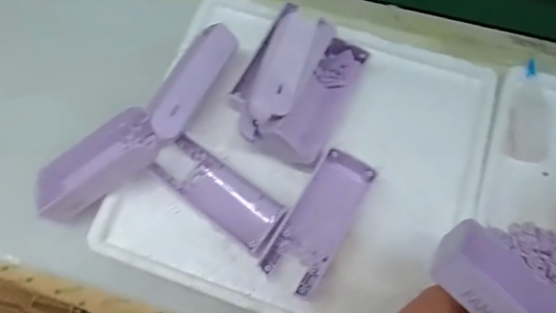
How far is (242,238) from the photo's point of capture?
30.7 centimetres

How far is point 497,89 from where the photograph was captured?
0.36m

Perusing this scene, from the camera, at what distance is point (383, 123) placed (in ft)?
1.16

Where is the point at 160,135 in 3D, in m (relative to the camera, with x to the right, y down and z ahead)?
(-0.087, -0.015, 0.312)

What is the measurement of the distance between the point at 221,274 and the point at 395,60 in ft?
0.75

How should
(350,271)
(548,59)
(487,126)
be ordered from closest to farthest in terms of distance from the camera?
(350,271)
(487,126)
(548,59)

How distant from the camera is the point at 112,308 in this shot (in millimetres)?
330

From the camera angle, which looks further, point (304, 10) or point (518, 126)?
point (304, 10)

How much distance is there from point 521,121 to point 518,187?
53 millimetres

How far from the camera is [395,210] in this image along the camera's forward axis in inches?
13.04

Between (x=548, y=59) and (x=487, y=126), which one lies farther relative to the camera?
(x=548, y=59)

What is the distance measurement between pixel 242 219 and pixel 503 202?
0.671 ft

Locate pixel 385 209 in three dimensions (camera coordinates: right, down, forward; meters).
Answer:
(0.084, 0.041, 0.332)

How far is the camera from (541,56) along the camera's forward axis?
0.39 meters

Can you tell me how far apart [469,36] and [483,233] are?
0.745ft

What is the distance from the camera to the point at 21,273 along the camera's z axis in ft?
1.11

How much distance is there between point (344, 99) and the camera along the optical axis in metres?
0.35

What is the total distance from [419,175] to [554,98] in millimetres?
127

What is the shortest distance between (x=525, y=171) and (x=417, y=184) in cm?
8.6

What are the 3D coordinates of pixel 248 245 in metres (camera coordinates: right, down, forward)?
(-0.021, 0.064, 0.302)

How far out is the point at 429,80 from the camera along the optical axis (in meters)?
0.36

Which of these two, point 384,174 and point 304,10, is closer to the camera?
point 384,174

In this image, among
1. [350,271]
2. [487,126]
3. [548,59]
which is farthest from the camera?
[548,59]
